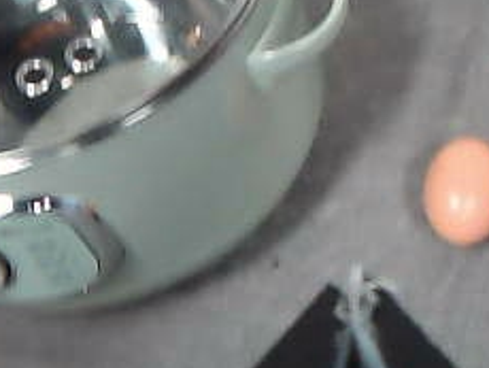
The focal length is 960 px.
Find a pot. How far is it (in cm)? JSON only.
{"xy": [73, 103], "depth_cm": 55.4}
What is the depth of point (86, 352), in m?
0.484
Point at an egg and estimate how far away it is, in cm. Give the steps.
Location: (468, 190)
Edges: (466, 137), (466, 247)
Size in the image = 247 - 137 = 110 px
Real size: about 5.7 cm
Depth = focal length * real size / size in the image = 960 * 5.7 / 110 = 49.7 cm
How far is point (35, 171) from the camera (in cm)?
39.8
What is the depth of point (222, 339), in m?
0.476
